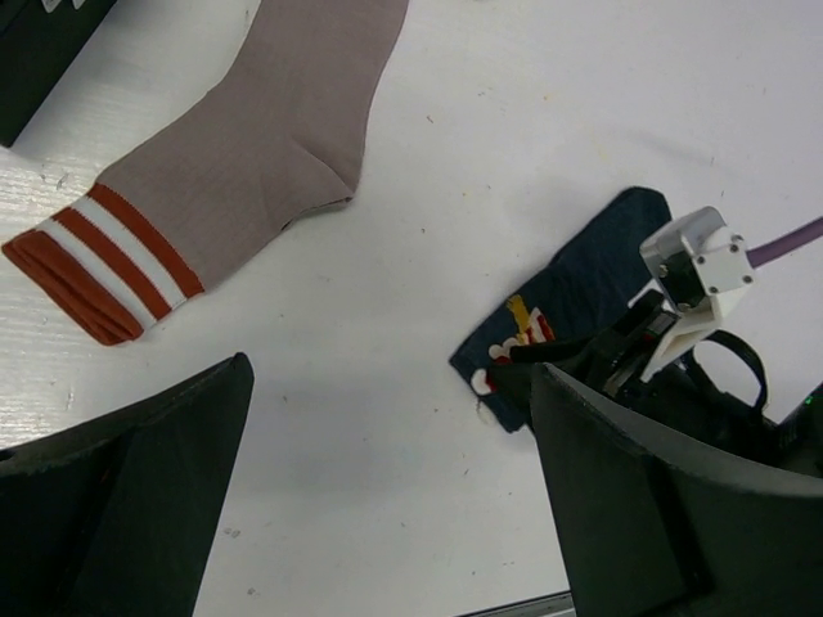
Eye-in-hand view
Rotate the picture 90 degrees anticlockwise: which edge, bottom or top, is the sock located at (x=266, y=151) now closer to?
Bottom.
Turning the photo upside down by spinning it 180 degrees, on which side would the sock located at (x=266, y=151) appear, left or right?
Right.
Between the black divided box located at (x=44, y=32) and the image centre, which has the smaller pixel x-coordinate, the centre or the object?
The object.
